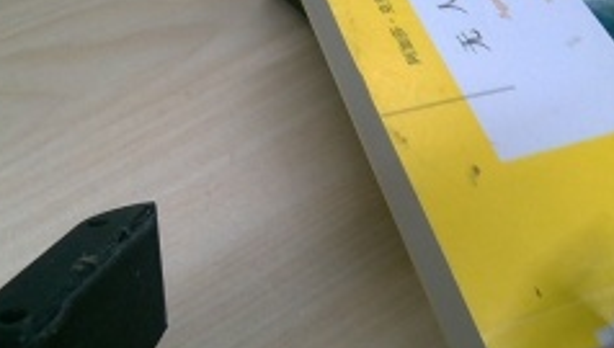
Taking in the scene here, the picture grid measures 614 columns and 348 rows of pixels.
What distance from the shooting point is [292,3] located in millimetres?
205

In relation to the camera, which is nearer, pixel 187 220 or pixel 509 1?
pixel 509 1

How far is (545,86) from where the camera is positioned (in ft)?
0.416

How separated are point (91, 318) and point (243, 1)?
0.158 meters

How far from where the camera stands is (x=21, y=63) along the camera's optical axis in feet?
0.603

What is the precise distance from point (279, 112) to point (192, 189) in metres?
0.039

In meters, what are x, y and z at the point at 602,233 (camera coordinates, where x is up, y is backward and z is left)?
(-0.012, -0.111, -0.061)

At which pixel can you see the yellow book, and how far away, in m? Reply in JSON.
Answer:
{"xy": [594, 127], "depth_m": 0.123}

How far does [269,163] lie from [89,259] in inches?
3.84

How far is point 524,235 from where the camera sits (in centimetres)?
10.9

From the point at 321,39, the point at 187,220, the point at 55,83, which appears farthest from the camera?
the point at 55,83

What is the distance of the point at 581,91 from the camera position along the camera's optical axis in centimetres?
12.8

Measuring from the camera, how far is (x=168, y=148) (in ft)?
0.563

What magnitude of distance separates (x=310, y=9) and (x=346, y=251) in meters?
0.066

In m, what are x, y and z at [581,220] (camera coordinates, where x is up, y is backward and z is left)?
(-0.010, -0.112, -0.057)

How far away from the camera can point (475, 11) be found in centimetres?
13.6

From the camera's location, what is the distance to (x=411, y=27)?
131 mm

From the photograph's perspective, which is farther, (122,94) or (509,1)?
(122,94)
